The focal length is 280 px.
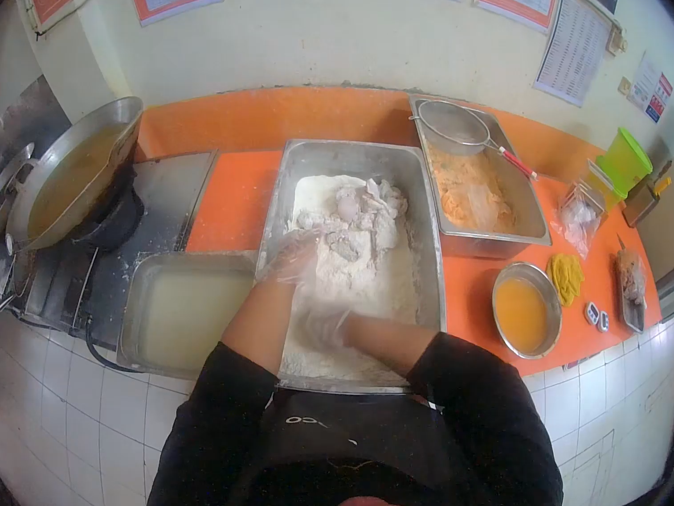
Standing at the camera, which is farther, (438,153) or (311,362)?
(438,153)

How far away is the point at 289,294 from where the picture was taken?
0.411 metres

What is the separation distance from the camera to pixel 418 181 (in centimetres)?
58.2

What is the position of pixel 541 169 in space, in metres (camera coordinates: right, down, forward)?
(0.824, -0.324, 0.827)

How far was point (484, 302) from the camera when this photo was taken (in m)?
0.586

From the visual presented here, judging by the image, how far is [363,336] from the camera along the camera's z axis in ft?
1.257

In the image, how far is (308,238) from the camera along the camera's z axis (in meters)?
0.446

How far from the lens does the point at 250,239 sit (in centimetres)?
65.1

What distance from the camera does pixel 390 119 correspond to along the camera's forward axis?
0.876 metres

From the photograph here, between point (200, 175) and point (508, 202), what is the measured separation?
0.932 m

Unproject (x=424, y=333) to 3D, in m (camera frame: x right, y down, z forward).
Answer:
(0.126, 0.115, 0.365)

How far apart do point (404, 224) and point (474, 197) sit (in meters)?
0.207

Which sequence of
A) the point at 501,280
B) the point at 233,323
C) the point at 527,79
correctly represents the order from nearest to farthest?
the point at 233,323 → the point at 501,280 → the point at 527,79

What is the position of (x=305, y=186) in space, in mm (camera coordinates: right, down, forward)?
(-79, -172, 689)

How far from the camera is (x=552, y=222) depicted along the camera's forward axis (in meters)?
0.696

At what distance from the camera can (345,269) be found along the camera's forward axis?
0.600 meters

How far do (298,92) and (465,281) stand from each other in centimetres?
76.3

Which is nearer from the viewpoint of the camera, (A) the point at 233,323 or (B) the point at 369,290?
(A) the point at 233,323

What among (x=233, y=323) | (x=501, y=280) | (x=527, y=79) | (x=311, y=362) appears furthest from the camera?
(x=527, y=79)

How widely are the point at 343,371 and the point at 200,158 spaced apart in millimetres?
768

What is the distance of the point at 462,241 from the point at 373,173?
276 mm

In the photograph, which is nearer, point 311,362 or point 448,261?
point 311,362

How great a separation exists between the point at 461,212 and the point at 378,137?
456 millimetres
